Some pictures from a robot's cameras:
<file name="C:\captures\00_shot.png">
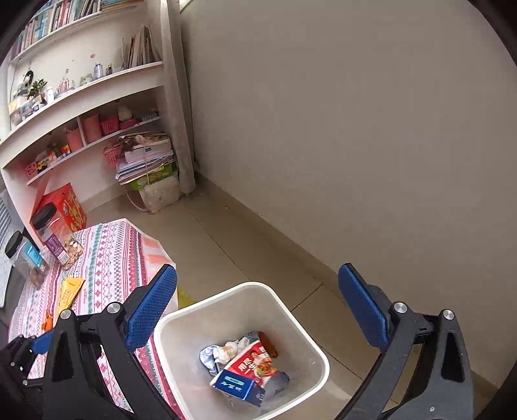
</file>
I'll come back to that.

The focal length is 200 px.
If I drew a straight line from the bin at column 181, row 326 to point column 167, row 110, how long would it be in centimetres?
91.5

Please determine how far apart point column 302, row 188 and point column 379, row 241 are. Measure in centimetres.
24.9

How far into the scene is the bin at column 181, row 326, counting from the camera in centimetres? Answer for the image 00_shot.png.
29.7

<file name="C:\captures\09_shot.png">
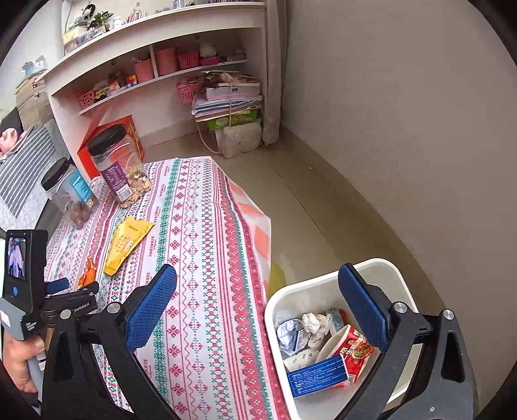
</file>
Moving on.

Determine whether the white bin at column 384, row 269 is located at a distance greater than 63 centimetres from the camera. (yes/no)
No

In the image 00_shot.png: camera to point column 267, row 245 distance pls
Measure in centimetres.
76.1

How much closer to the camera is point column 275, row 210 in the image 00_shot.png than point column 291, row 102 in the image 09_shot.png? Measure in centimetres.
18.2

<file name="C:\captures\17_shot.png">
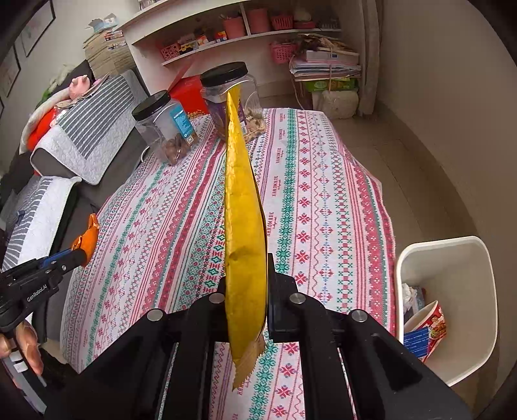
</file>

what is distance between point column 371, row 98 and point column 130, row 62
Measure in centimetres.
132.2

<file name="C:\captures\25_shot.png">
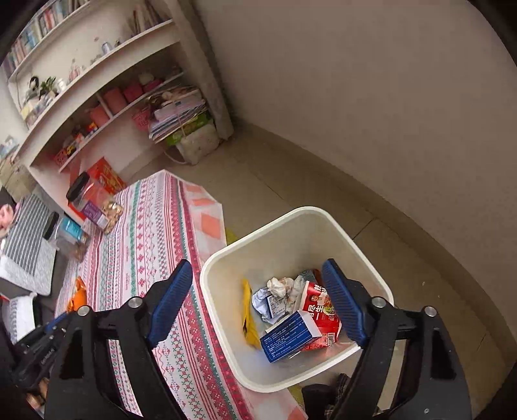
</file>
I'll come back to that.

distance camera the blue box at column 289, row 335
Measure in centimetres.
28.8

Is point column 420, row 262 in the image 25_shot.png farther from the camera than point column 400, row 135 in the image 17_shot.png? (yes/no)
No

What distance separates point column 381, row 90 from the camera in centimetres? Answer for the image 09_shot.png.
39.8

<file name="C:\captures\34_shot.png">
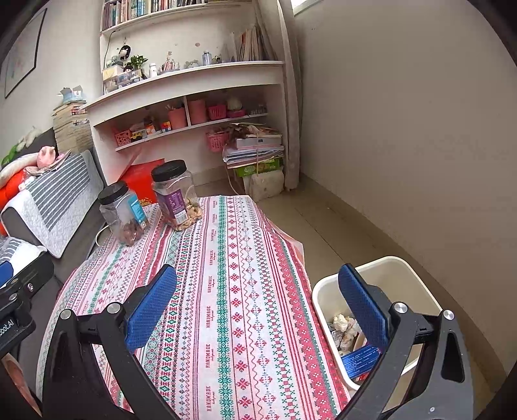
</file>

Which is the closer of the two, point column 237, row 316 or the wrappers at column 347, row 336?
point column 237, row 316

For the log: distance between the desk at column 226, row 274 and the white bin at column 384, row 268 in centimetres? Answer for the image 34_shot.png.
33.0

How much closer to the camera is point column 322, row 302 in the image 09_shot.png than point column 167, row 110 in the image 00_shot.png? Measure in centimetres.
46.6

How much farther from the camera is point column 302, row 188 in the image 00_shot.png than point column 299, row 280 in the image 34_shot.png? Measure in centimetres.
19.5

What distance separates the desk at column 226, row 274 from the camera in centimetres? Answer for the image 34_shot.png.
36.5

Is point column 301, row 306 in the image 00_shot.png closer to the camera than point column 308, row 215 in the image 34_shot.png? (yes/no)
Yes

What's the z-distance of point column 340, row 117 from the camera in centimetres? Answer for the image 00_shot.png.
35.5

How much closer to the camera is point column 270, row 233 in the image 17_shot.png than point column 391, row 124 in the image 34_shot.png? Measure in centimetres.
22.7

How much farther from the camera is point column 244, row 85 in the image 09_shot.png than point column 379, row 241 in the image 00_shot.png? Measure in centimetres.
37.5

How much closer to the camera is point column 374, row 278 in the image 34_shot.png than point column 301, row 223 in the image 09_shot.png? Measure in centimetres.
30.9

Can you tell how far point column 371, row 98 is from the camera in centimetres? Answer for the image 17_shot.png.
71.6

